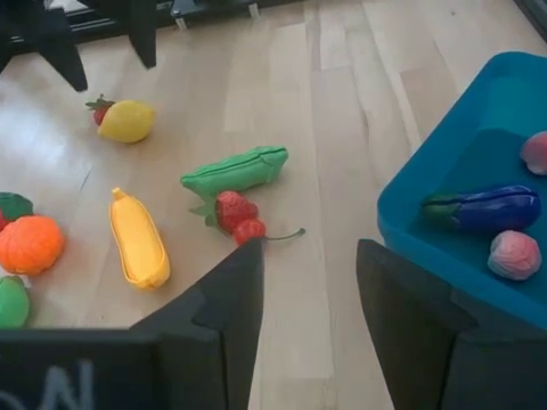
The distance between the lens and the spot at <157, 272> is 26.6 cm.
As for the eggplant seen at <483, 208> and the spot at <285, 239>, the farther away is the spot at <285, 239>.
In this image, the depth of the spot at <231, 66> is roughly 45.8 cm.
